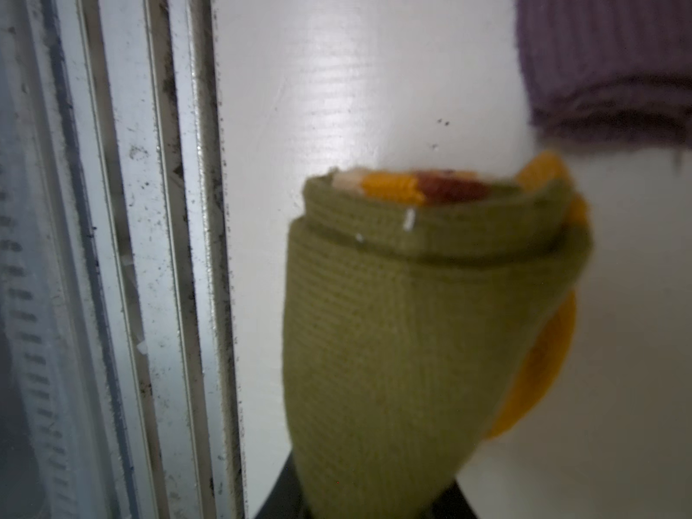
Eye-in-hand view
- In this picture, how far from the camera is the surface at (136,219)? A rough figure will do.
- About 5 in.
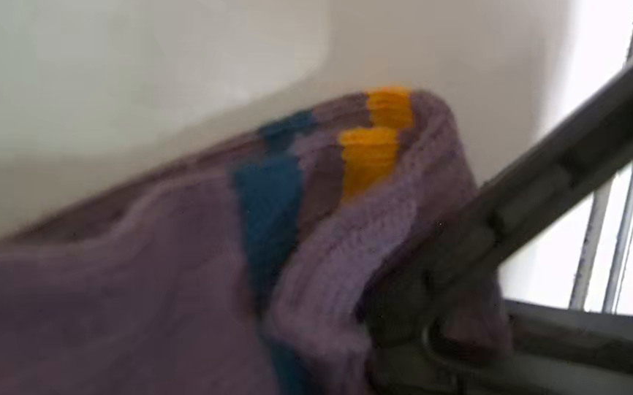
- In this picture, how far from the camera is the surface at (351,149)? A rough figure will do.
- About 3 in.
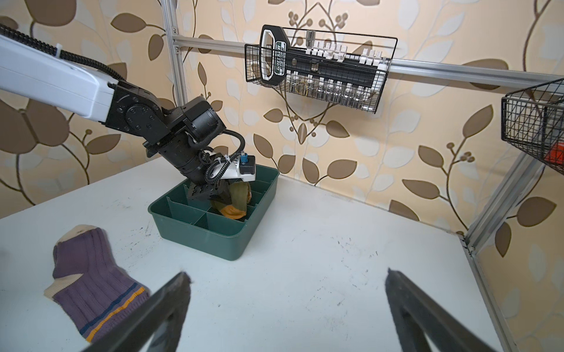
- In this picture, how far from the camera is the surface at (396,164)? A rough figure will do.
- About 25 in.
